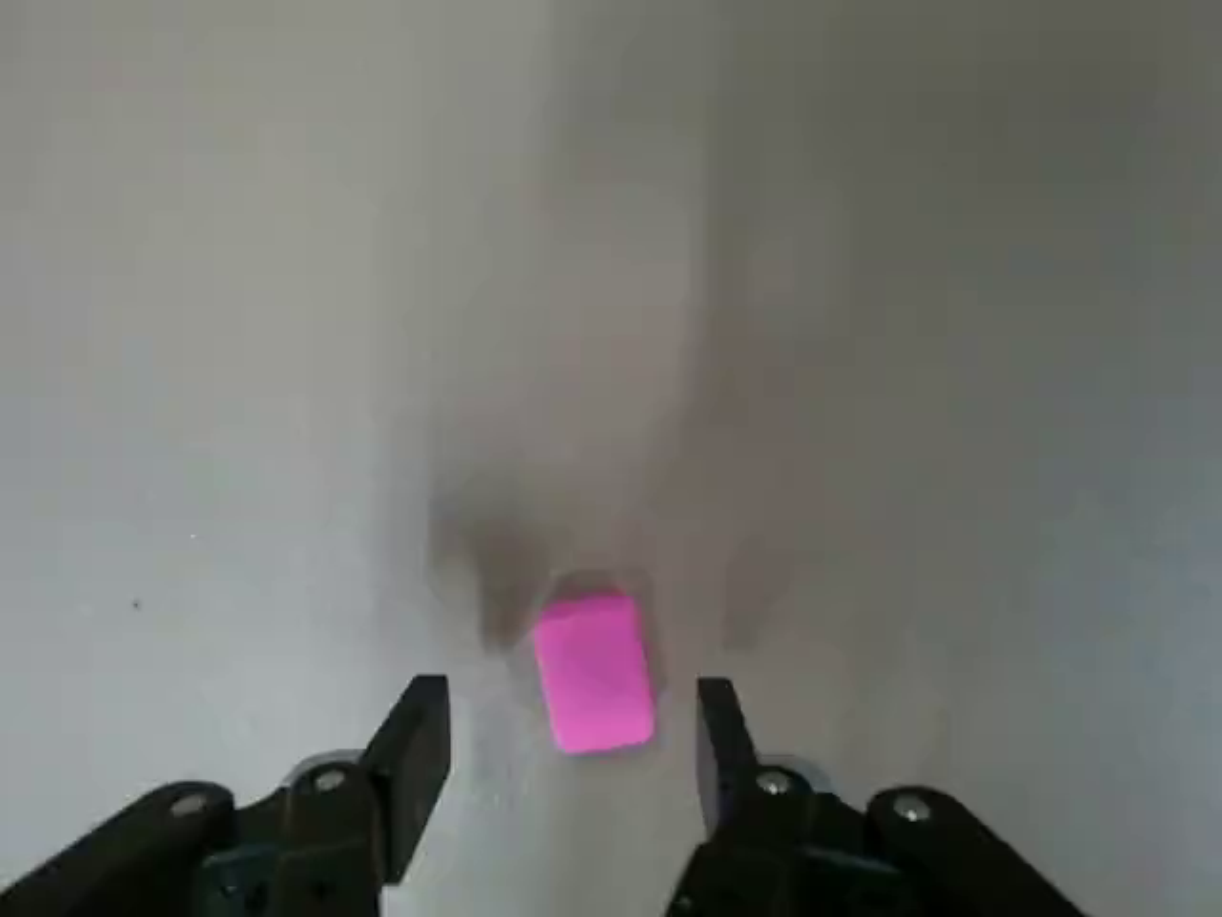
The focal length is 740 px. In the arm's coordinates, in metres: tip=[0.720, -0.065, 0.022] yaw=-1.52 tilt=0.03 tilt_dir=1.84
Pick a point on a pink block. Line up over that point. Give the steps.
Pink block: pixel (587, 639)
Where the gripper would land: (580, 686)
Offset right in the image ≈ 0.003 m
Offset up in the image ≈ 0.012 m
Image right, in the arm's axes = (cos(yaw), sin(yaw)) = (cos(-1.52), sin(-1.52)) = (0.051, -0.999)
Image up, in the arm's axes = (-sin(yaw), cos(yaw)) = (0.999, 0.051)
Move = offset right · image right + offset up · image up = 0.003 · (0.051, -0.999) + 0.012 · (0.999, 0.051) = (0.012, -0.002) m
New position = tip + move = (0.720, -0.065) + (0.012, -0.002) = (0.732, -0.067) m
Length of the move = √(0.012² + (-0.002)²) = 0.012 m
Lined up before moving (within 0.02 m)? 0.012 < 0.02, so yes
